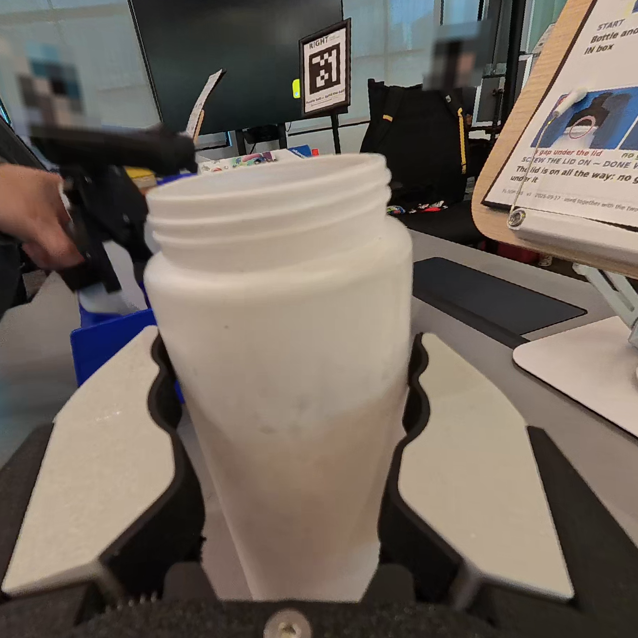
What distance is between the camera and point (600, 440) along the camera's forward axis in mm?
275

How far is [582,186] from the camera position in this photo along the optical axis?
0.276 meters

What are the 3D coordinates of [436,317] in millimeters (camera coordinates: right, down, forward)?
(131, 2, 467)

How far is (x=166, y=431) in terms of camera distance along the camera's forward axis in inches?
3.17

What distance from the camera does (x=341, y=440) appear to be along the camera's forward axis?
4.03 inches

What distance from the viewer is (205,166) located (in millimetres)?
743

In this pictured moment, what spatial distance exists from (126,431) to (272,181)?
7.1 cm

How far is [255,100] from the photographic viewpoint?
369.0cm

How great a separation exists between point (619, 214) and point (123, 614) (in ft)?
0.991

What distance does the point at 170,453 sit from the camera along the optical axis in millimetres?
74

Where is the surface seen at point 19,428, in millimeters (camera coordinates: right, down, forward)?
(-285, 105, 342)

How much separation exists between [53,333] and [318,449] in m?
0.586

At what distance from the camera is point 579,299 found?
471mm

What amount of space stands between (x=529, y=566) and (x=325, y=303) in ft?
0.189

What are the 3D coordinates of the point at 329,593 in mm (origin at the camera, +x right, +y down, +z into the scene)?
(3, 98, 130)

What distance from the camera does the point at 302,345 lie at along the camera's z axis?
87 mm

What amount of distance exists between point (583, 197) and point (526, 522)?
26.6 centimetres
